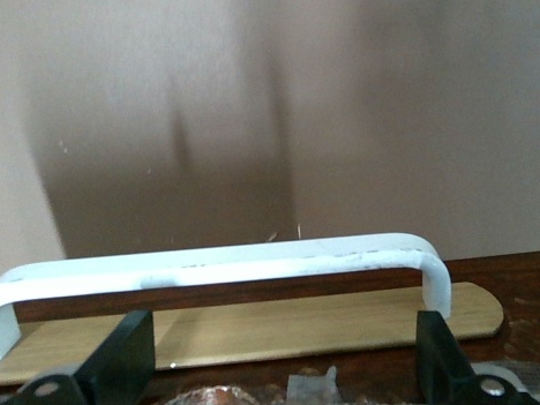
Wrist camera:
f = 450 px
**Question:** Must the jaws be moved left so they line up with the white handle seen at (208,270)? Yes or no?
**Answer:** Yes

